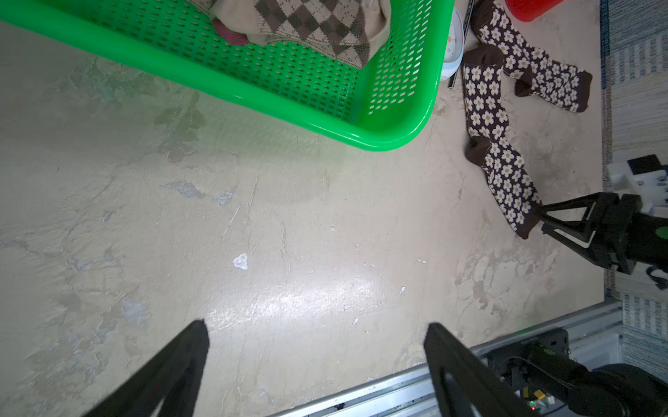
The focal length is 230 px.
**Euclidean distance, fingertips → the green basket at pixel <370, 106>?**
About 0.263 m

